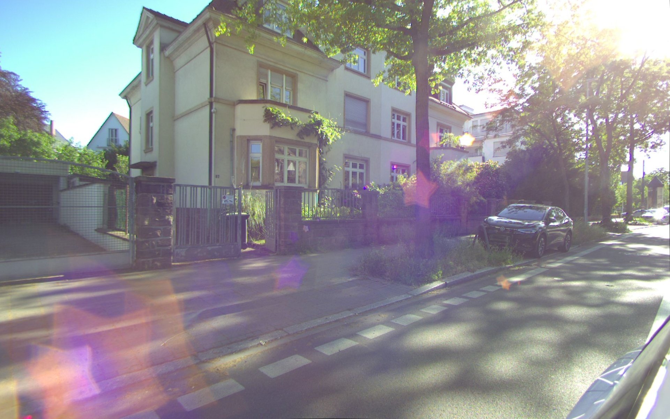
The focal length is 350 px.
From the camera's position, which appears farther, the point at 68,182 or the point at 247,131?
the point at 68,182

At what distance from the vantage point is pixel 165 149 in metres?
16.0

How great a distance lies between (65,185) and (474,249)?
19.7 meters

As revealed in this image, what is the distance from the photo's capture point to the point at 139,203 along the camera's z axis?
272 inches

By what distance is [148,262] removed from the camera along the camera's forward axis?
690 cm

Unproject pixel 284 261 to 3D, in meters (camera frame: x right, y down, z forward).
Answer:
(-1.06, 1.24, 8.07)

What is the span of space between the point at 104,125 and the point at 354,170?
49.2 meters

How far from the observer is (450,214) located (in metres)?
15.6

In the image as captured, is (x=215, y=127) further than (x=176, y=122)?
No

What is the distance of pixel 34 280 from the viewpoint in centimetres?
579

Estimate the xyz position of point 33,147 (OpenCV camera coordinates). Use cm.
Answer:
(-2145, -400, 2501)

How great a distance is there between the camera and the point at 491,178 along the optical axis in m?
23.5

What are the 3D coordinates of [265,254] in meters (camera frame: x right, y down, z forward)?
(-1.74, 1.24, 9.22)

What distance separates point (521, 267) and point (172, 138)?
49.2ft

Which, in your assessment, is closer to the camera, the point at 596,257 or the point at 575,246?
the point at 596,257

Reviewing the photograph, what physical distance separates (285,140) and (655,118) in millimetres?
35052

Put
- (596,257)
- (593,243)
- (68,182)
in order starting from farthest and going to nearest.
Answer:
(68,182), (593,243), (596,257)

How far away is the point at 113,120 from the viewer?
174 feet

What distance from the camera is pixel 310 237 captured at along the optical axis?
9.82 metres

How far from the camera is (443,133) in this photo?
82.0 ft

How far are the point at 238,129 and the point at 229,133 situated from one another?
1.31 feet

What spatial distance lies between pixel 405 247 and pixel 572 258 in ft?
18.3

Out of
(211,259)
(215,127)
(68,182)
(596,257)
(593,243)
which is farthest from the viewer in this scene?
(68,182)
